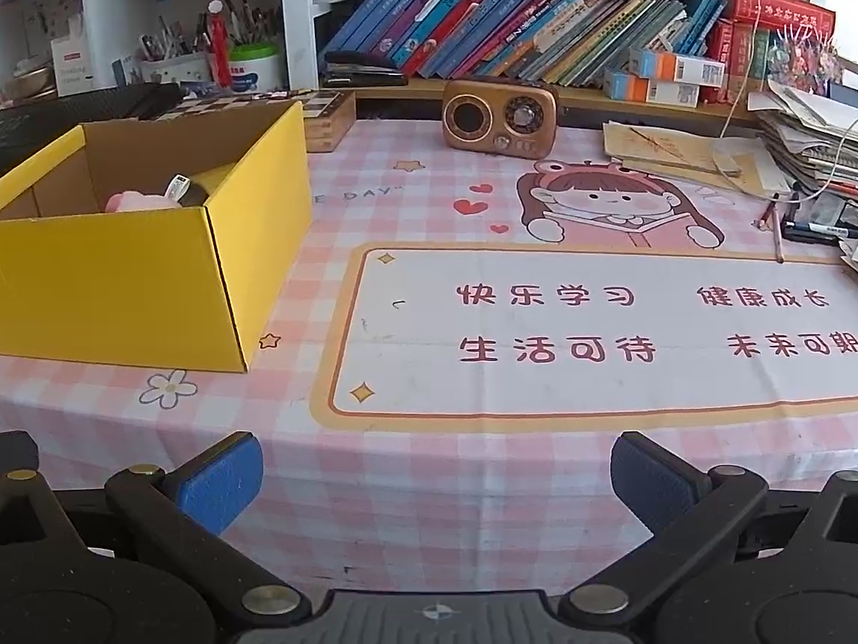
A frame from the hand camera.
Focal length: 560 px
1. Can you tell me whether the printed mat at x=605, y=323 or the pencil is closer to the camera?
The printed mat
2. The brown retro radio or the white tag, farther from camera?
The brown retro radio
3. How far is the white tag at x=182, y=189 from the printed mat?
320 millimeters
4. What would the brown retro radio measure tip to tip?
141 millimeters
